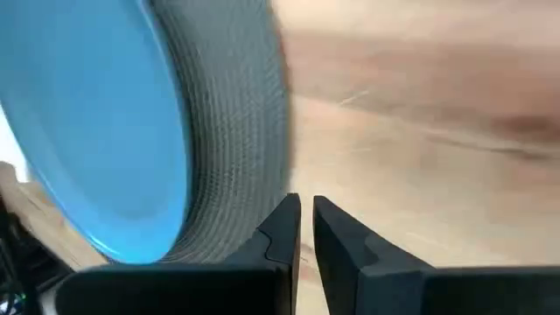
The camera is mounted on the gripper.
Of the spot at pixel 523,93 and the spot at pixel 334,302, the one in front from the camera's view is the spot at pixel 334,302.
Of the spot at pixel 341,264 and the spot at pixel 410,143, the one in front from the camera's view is the spot at pixel 341,264.
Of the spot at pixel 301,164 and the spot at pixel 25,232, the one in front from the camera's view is the spot at pixel 301,164.
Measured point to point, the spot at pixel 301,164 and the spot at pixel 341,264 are 9.1 cm apart.
